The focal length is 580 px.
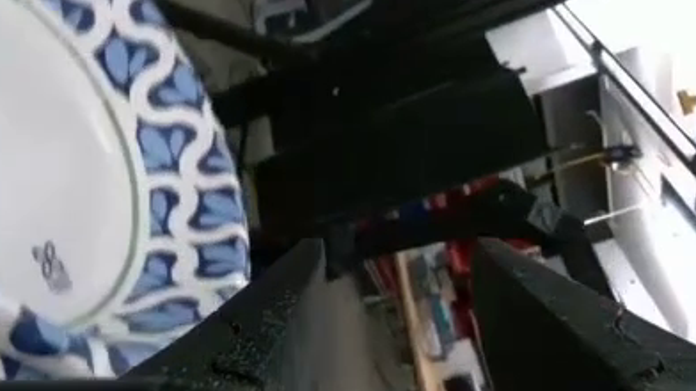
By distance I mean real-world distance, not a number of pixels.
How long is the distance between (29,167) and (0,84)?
31mm

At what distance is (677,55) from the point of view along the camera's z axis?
3.327 meters

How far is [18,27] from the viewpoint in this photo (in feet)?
0.675

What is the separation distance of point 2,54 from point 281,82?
49.0 centimetres

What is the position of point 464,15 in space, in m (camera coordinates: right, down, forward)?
(0.130, -0.201, 0.631)

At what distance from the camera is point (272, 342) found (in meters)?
0.067

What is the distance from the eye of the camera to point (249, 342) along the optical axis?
0.067 meters

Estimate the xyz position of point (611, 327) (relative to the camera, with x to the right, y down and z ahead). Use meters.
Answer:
(0.032, 0.016, 0.071)

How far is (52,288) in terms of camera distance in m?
0.198

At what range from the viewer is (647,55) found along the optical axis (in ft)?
11.519

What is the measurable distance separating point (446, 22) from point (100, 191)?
1.640 ft

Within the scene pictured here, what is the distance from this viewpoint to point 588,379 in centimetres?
6.6

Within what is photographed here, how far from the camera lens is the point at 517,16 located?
62.7cm

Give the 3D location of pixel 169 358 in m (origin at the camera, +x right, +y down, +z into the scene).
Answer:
(-0.020, 0.018, 0.065)

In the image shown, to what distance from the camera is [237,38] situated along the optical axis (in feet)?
2.148
